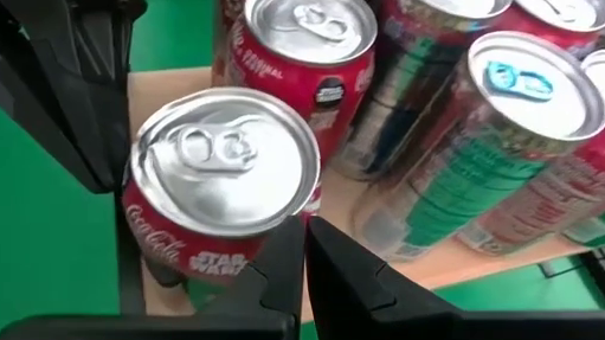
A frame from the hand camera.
Question: Determine whether the spot at pixel (445, 247) or the spot at pixel (489, 281) is closer to the camera.
Answer: the spot at pixel (445, 247)

Question: What's the z-distance of the spot at pixel (581, 0) from the camera? (in centimetres)
Answer: roughly 20.3 centimetres

Question: Is it more than 6.4 centimetres from the camera to the spot at pixel (307, 167)?
Answer: yep

Question: I'd like the distance from the camera to the spot at pixel (58, 0). (in centimetres)
Answer: roughly 11.3 centimetres

